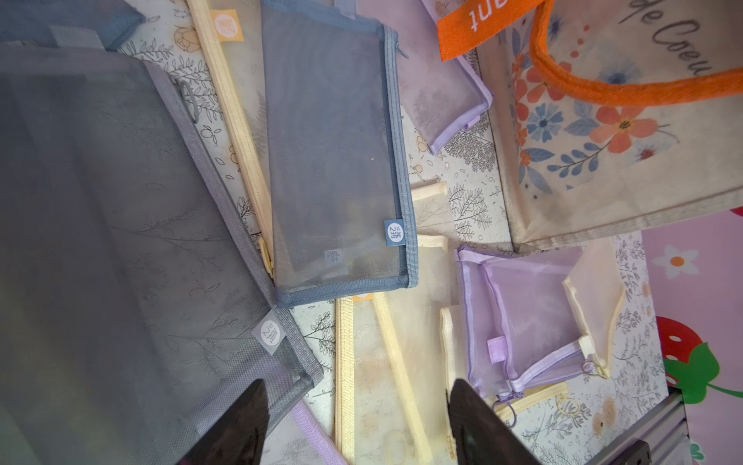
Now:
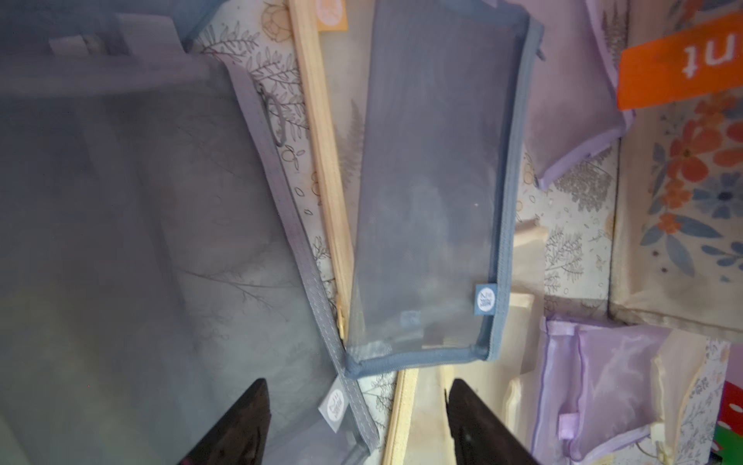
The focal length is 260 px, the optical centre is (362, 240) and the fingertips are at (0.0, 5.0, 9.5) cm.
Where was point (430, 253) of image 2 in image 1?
[341, 201]
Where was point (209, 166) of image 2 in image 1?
[136, 142]
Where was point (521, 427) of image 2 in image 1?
[459, 352]
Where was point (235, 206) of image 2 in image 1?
[162, 174]
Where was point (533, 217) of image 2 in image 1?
[434, 177]
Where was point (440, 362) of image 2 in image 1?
[369, 291]
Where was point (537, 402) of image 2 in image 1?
[465, 326]
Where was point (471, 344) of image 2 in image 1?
[393, 275]
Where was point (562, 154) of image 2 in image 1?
[444, 127]
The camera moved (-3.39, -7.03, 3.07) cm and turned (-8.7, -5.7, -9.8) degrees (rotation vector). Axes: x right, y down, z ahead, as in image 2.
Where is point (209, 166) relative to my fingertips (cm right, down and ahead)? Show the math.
In image 1: (136, 142)
Lens distortion: small
With the camera's turn undone = (136, 142) rotated by (8.7, 5.7, 9.8) degrees = (185, 67)
Parallax in y = 67 - 166 = -99 px
Pixels from centre = 67 - 240 = -173 px
Depth = (focal length × move down - pixels from centre × move ahead) / parallax = (260 × (-7.03) - (-173) × 3.07) / (-99) = (-1827.8 - (-531.11)) / (-99) = -1296.69 / (-99) = 13.1 cm
Right of the camera ≈ -7.7 cm
Down from the camera ≈ -3.5 cm
Offset = (right, down, depth) - fingertips = (-7.7, -3.5, 13.1) - (0.0, 5.0, 9.5) = (-7.7, -8.5, 3.6) cm
Between the fingers? no
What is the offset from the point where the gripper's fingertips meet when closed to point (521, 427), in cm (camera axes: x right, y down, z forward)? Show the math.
In image 1: (459, 352)
Lens distortion: small
With the camera's turn undone = (459, 352) rotated by (8.7, 5.7, 9.8) degrees = (466, 328)
Parallax in y = 328 - 427 = -99 px
Pixels from centre = 328 - 240 = 88 px
Depth = (focal length × move down - pixels from centre × move ahead) / parallax = (260 × (-7.03) - 88 × 3.07) / (-99) = (-1827.8 - 270.16) / (-99) = -2097.96 / (-99) = 21.2 cm
Right of the camera ≈ 13.0 cm
Down from the camera ≈ 14.2 cm
Offset = (right, down, depth) - fingertips = (13.0, 14.2, 21.2) - (0.0, 5.0, 9.5) = (13.0, 9.2, 11.7) cm
Between the fingers? no
